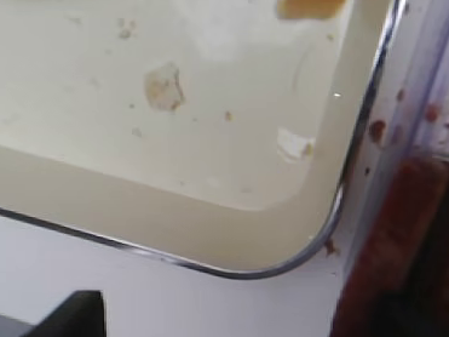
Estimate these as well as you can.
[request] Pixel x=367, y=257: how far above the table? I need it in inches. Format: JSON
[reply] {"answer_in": 2.2}
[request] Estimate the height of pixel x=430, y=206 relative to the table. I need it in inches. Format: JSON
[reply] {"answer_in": 2.1}
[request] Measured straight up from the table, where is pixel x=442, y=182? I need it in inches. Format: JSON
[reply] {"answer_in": 1.9}
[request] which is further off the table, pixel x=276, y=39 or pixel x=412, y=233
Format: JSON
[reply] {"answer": "pixel x=412, y=233"}
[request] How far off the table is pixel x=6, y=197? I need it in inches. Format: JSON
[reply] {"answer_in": 0.8}
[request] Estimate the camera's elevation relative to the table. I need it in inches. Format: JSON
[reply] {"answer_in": 6.7}
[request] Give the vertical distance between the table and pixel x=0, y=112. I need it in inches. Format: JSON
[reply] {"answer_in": 0.0}
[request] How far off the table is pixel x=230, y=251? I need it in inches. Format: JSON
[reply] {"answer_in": 0.8}
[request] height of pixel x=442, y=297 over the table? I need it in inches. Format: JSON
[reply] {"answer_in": 2.4}
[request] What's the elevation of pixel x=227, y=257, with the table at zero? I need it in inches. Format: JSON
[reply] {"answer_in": 0.9}
